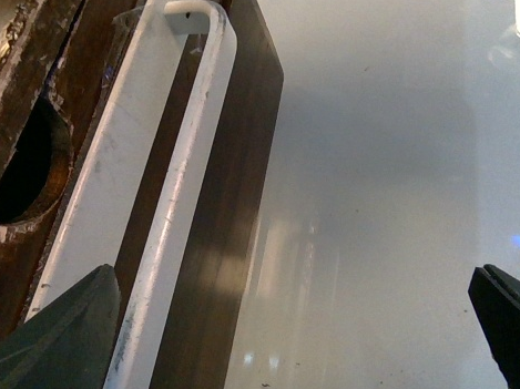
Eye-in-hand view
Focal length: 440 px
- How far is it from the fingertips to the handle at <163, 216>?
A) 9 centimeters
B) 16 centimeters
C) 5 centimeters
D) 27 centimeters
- C
